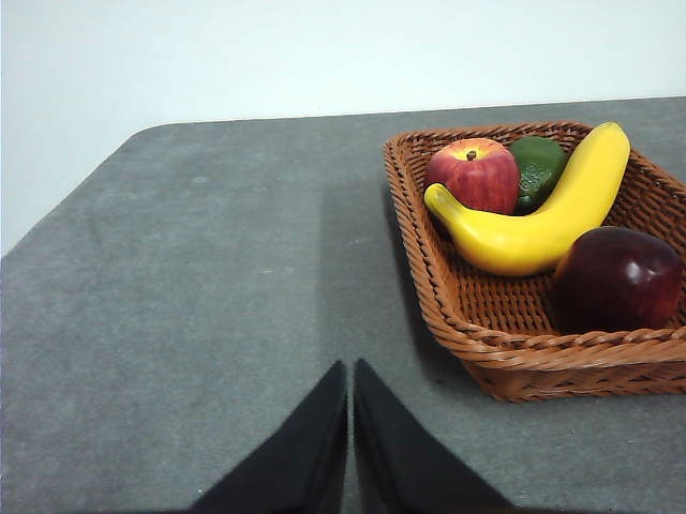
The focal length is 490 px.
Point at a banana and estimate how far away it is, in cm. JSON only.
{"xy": [504, 245], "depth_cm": 30.0}
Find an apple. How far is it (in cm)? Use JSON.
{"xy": [477, 168], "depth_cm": 33.6}
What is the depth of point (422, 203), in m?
0.356
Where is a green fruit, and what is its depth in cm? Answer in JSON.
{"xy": [539, 155], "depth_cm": 38.2}
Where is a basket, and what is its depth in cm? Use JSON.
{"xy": [504, 343], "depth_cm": 20.9}
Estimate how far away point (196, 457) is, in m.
0.236
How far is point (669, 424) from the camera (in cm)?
24.2
